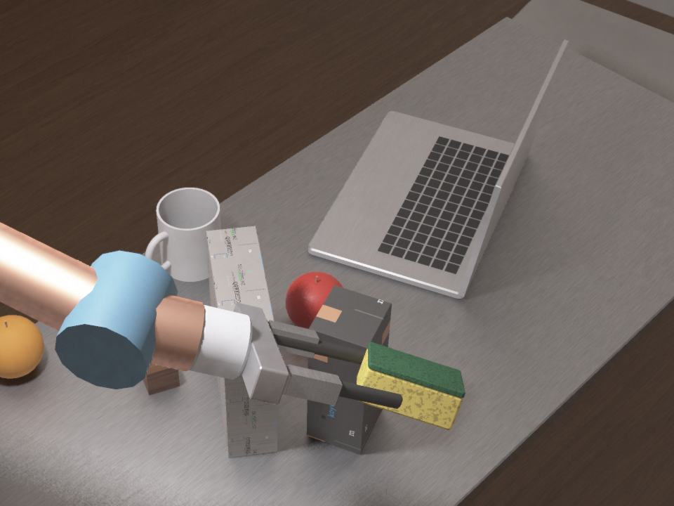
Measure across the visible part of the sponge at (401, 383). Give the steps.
Actual size: about 10.0 cm
Opposite edges: (359, 370), (461, 402)
Size in pixels = sqrt((461 - 359)^2 + (402 - 370)^2) = 107 px
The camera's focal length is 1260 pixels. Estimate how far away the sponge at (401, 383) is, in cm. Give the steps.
Depth = focal length * actual size / size in pixels = 1260 * 10.0 / 107 = 117.8 cm
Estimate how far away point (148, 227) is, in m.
2.85
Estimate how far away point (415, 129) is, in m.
1.89
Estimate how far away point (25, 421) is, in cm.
149.5
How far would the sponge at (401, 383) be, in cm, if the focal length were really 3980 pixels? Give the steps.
Depth = focal length * actual size / size in pixels = 3980 * 10.0 / 107 = 372.0 cm
